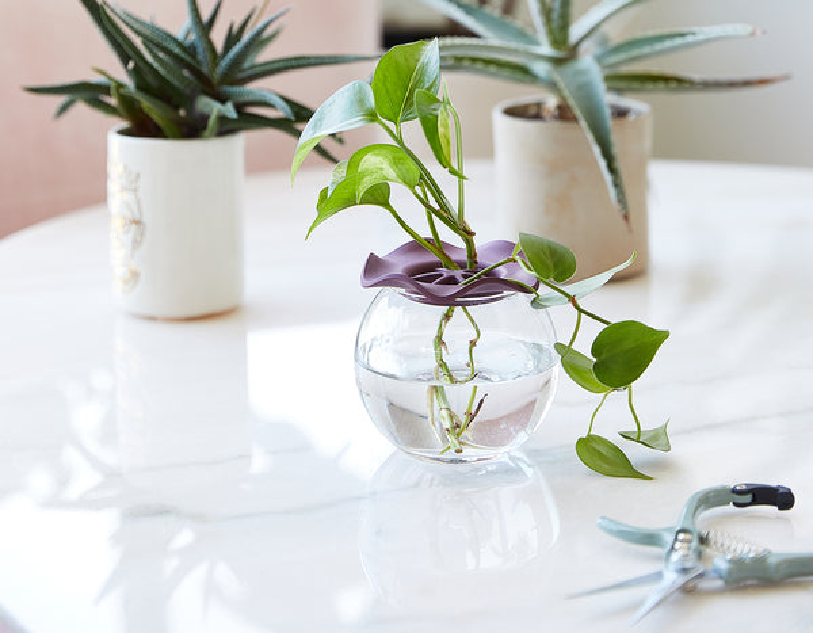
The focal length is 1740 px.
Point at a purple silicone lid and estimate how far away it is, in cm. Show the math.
Location: (447, 281)
Endpoints: (362, 271), (538, 282)
Size in pixels = √((538 - 362)² + (282 - 271)²) = 176 px
Real size ≈ 10.8 cm
Distance from the camera = focal length × real size / size in pixels = 1740 × 10.8 / 176 = 106.8 cm
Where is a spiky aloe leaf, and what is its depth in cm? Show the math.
Location: (680, 82)
Endpoints: (605, 82), (785, 79)
Size in pixels = √((785 - 605)² + (82 - 79)²) = 180 px
Real size ≈ 15.9 cm
Distance from the camera = focal length × real size / size in pixels = 1740 × 15.9 / 180 = 153.7 cm
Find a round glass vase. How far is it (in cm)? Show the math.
Location: (455, 372)
Endpoints: (355, 366), (556, 380)
Size in pixels = √((556 - 355)² + (380 - 366)²) = 201 px
Real size ≈ 12.4 cm
Distance from the camera = focal length × real size / size in pixels = 1740 × 12.4 / 201 = 107.3 cm
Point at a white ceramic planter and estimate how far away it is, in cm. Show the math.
Location: (175, 224)
Endpoints: (171, 140), (182, 317)
Size in pixels = √((182 - 171)² + (317 - 140)²) = 177 px
Real size ≈ 14.1 cm
Distance from the camera = focal length × real size / size in pixels = 1740 × 14.1 / 177 = 138.6 cm
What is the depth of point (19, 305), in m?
1.442
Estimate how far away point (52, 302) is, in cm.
145.2
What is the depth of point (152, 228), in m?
1.373
